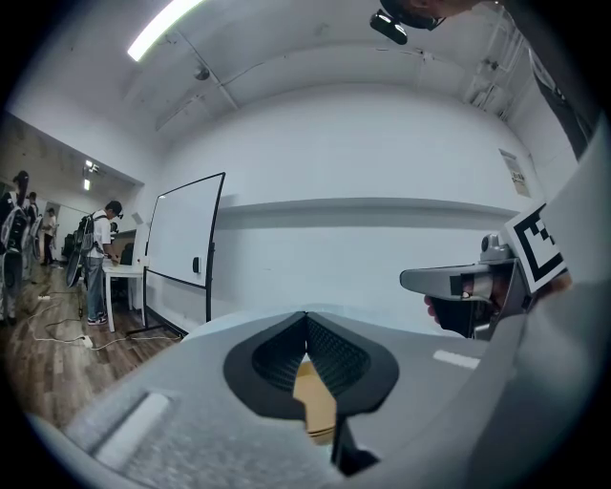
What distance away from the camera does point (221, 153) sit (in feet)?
4.461

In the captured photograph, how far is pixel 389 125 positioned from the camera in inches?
37.51

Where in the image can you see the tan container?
[316,410]

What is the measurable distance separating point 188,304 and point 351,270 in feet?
5.739

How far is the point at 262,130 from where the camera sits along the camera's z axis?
4.160 ft

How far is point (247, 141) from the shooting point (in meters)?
1.281

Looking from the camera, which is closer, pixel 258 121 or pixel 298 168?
pixel 298 168

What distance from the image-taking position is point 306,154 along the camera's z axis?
107.0 centimetres

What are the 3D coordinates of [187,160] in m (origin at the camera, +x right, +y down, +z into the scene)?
(-1.689, -1.158, 1.562)

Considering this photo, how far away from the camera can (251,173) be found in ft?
3.839

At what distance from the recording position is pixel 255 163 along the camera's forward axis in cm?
118.2

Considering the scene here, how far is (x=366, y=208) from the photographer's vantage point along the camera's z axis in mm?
1028

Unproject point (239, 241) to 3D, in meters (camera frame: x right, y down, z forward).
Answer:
(-0.603, -0.002, 1.245)

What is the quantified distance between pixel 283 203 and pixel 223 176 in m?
0.553

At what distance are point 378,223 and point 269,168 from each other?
981mm

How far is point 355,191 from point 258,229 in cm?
84.2

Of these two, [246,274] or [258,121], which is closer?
[246,274]

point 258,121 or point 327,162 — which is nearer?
point 327,162
